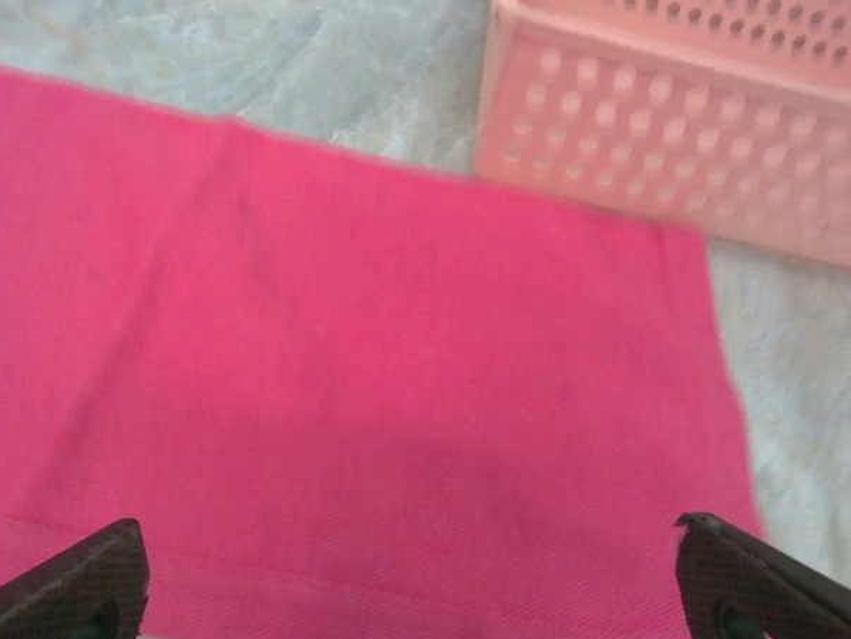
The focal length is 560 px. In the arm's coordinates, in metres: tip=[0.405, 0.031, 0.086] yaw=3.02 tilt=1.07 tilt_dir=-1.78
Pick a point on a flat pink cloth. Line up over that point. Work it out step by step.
Flat pink cloth: pixel (369, 357)
Spot straight below the gripper: (366, 624)
Error right in the image ~ -0.002 m
Error up in the image ~ 0.089 m
Image right, in the arm's axes = (cos(yaw), sin(yaw)) = (cos(3.02), sin(3.02)) = (-0.993, 0.121)
Image up, in the arm's axes = (-sin(yaw), cos(yaw)) = (-0.121, -0.993)
Move = error right * image right + error up * image up = -0.002 * (-0.993, 0.121) + 0.089 * (-0.121, -0.993) = (-0.009, -0.089) m
Target = tip + move = (0.405, 0.031) + (-0.009, -0.089) = (0.396, -0.058) m
Length of the move = sqrt((-0.009)**2 + (-0.089)**2) = 0.089 m
Lined up already (within 0.02 m)? 0.089 >= 0.02, so no
